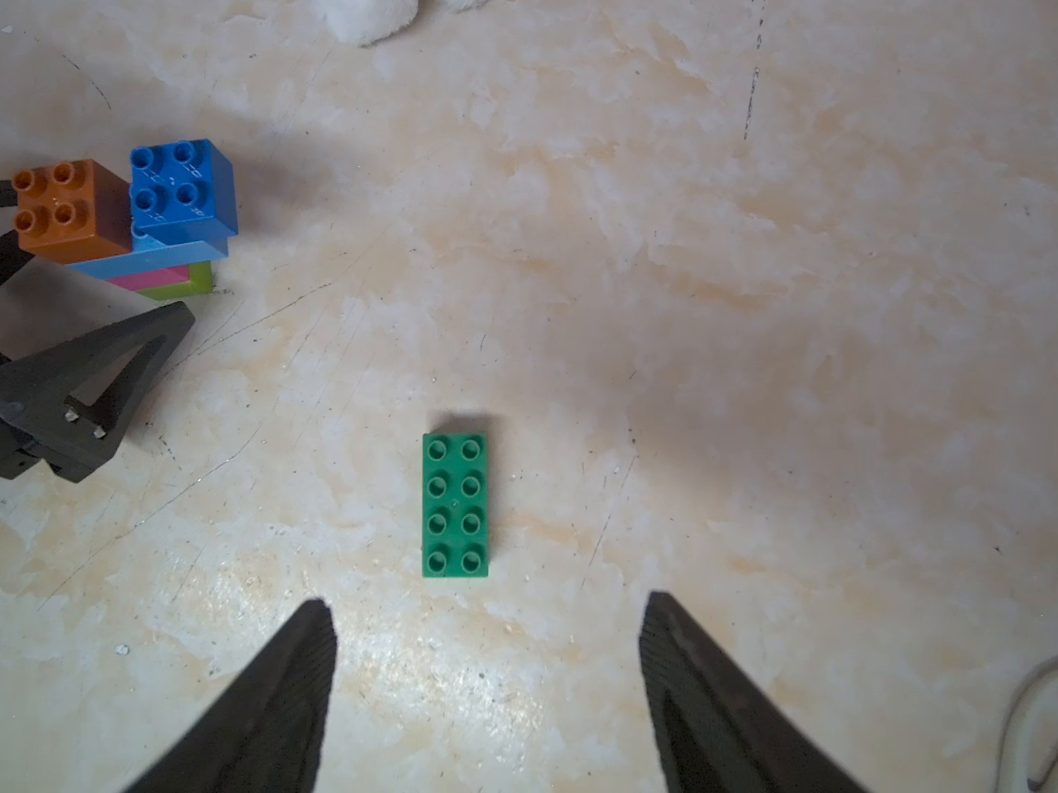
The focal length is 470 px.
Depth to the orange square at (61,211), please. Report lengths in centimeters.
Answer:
18.7
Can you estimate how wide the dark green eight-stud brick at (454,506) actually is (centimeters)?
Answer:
3.2
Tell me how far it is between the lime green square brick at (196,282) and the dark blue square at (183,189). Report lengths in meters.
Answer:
0.071
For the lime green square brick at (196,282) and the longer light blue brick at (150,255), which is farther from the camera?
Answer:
lime green square brick
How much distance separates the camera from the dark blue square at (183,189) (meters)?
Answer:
0.187
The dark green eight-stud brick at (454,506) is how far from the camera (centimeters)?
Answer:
22.9
